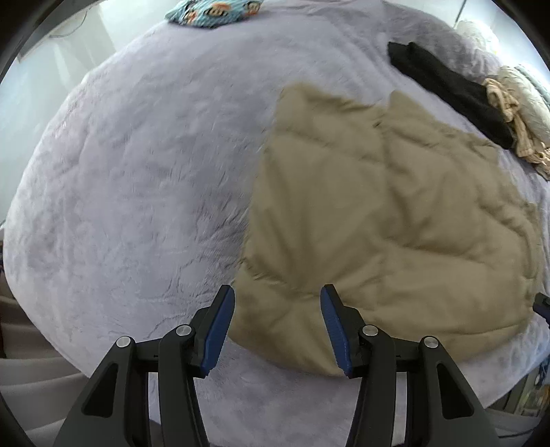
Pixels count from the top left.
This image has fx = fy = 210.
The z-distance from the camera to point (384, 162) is 6.2 in.
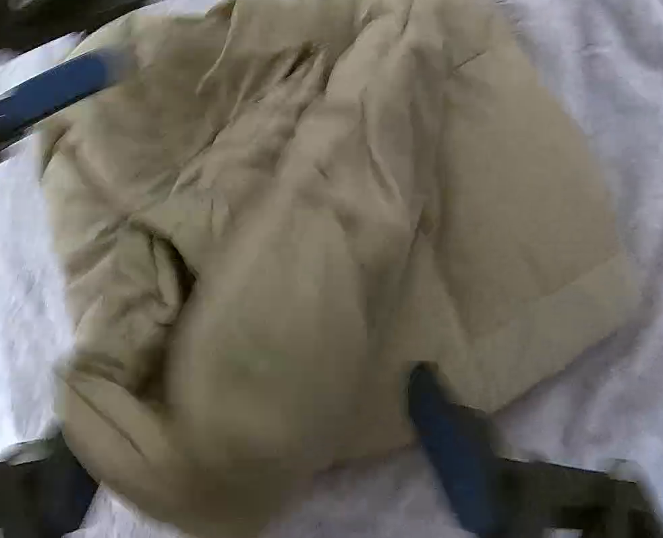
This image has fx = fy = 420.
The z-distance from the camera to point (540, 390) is 7.4 in.
